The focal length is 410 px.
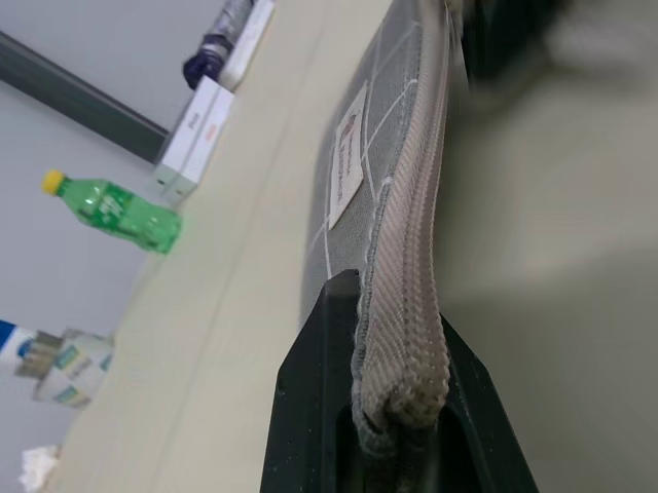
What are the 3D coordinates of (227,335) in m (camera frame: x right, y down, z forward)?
(-0.066, 0.057, 0.266)

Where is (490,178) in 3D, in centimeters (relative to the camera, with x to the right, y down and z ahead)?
(5.6, -2.4, 13.9)

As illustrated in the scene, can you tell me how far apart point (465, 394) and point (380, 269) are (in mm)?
23

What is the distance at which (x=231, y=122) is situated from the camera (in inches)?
22.13

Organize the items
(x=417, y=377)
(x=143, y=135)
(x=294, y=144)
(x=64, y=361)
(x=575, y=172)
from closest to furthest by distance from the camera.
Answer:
(x=417, y=377)
(x=575, y=172)
(x=294, y=144)
(x=64, y=361)
(x=143, y=135)

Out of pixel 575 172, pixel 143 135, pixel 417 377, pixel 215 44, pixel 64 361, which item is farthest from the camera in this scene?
pixel 143 135

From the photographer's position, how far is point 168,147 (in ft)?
1.774

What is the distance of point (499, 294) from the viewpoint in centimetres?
11.8

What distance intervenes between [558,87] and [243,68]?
1.971 feet

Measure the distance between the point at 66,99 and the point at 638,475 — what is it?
39.86 inches

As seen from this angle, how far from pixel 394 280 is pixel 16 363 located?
558 mm

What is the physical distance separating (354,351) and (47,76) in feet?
3.251

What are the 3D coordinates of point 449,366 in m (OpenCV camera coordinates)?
(0.019, 0.019, 0.065)

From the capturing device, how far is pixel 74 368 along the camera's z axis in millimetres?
482

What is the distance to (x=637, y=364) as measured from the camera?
8.4 cm

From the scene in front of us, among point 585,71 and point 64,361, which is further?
point 64,361

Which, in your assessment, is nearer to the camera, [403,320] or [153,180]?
[403,320]

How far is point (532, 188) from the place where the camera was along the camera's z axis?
0.124 metres

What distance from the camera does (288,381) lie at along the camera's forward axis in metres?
0.065

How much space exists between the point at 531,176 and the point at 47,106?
1007mm

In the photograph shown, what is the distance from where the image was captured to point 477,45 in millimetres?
130

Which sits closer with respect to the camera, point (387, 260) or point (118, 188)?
point (387, 260)

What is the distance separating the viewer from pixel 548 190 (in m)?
0.119
